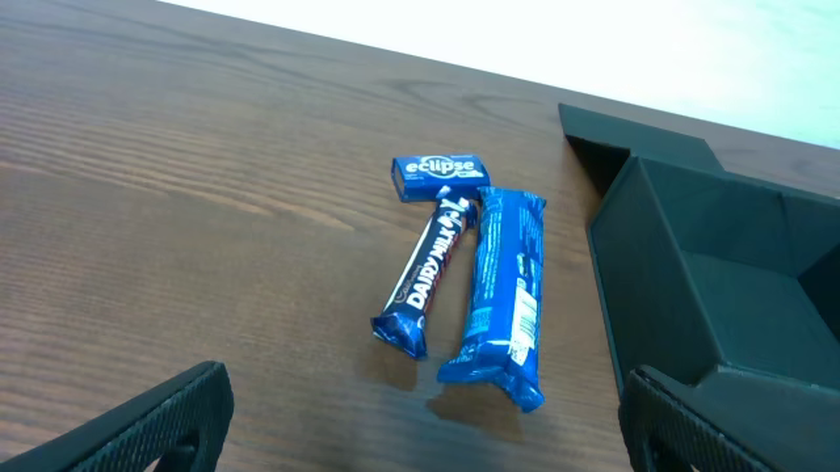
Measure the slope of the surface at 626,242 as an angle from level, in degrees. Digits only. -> 88
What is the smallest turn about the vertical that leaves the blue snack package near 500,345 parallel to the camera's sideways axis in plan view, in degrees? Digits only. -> 77
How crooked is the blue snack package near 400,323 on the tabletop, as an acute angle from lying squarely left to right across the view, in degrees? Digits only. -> 72
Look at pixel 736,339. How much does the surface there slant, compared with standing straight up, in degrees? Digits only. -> 89
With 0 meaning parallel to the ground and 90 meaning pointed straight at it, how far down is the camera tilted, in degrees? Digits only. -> 44
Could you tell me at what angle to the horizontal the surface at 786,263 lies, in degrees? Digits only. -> 90
